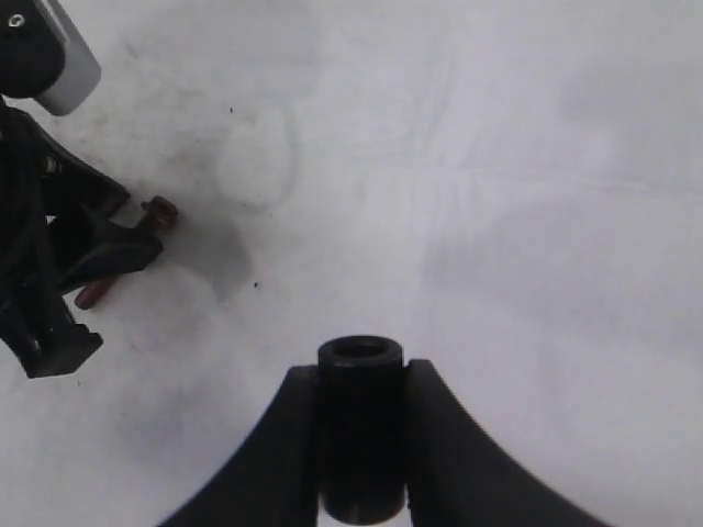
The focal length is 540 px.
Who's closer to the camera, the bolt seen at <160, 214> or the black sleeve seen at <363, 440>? the black sleeve
